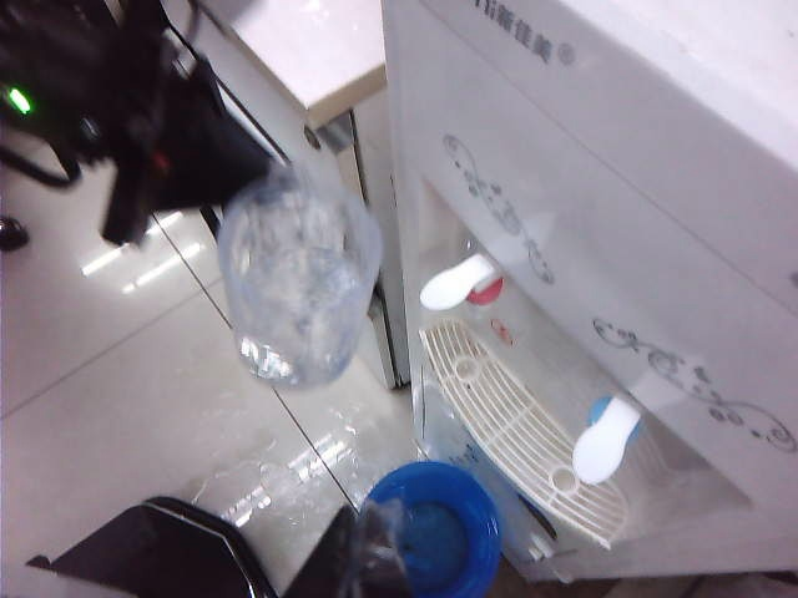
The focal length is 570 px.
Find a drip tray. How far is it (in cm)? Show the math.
Pixel: (500, 411)
Edge pixels: (423, 330), (613, 538)
Apparent span = sqrt((613 - 423)^2 + (538 - 330)^2) = 282 px
Real span: about 22.9 cm
Distance from the camera = focal length * real span / apparent span = 570 * 22.9 / 282 = 46.3 cm
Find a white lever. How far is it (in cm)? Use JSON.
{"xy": [600, 447], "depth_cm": 26.5}
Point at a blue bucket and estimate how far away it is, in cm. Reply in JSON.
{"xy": [450, 541], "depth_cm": 89.8}
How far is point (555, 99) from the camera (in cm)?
19.4
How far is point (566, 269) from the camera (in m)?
0.246
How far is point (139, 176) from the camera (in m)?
0.253
